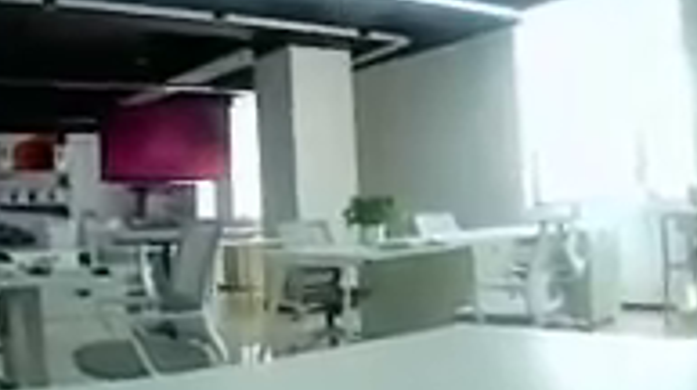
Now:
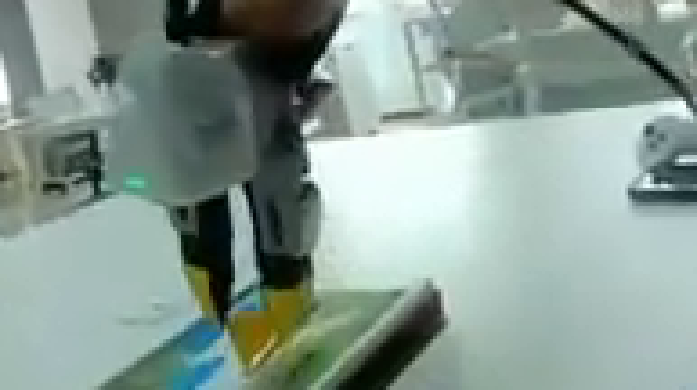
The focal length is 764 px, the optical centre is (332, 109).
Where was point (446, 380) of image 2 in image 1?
out of view
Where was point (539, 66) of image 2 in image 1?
out of view
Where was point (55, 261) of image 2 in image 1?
out of view
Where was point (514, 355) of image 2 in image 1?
out of view
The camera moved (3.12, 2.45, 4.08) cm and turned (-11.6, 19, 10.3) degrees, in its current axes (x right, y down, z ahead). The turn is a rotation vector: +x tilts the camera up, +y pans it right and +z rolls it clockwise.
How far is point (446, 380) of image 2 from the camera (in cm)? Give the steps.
Match in image 1: out of view, so can't triangulate
Depth ~ 45.0 cm
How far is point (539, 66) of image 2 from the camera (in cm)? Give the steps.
Match in image 1: out of view, so can't triangulate
Depth ~ 269.7 cm
